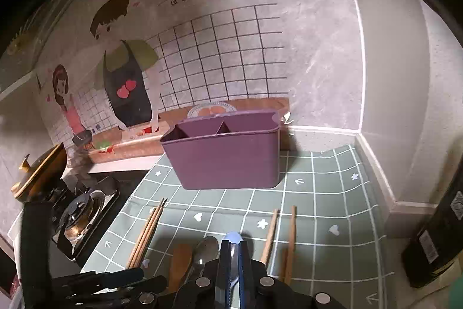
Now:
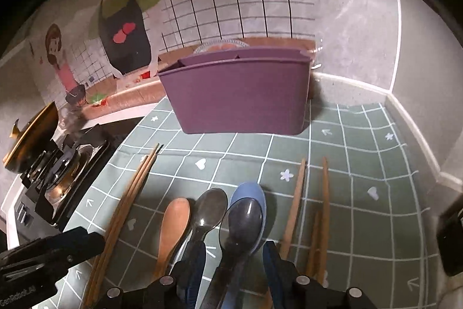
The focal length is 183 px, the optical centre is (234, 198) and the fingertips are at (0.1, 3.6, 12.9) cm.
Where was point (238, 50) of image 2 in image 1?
[224, 116]
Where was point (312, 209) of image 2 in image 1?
[281, 248]
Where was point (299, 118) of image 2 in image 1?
[275, 173]
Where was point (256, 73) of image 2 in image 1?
[237, 144]
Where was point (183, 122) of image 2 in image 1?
[182, 180]
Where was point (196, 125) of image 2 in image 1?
[193, 183]
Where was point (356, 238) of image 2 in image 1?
[317, 268]
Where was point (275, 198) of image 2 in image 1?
[253, 242]
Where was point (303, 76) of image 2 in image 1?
[275, 142]
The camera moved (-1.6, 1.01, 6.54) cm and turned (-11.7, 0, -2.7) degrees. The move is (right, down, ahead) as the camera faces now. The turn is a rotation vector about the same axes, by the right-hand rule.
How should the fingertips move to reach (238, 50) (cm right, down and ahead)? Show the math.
Same point in image 1: (224, 116)
Lens distortion: too large to triangulate
Depth by eye ≈ 19.6 cm
Right of the camera ≈ 0.6 cm
Down from the camera ≈ -21.0 cm
From the fingertips = (right, down, depth) − fingertips = (0.6, -21.0, 19.6) − (0.1, 3.6, 12.9) = (0.5, -24.6, 6.7) cm
Is that point where the fingertips would close? no
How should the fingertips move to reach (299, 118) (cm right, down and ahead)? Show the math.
Same point in image 1: (275, 173)
Lens distortion: too large to triangulate
Depth by eye ≈ 20.3 cm
Right of the camera ≈ 8.2 cm
Down from the camera ≈ -10.1 cm
From the fingertips = (right, down, depth) − fingertips = (8.2, -10.1, 20.3) − (0.1, 3.6, 12.9) = (8.1, -13.7, 7.4) cm
Is that point where the fingertips would close? no
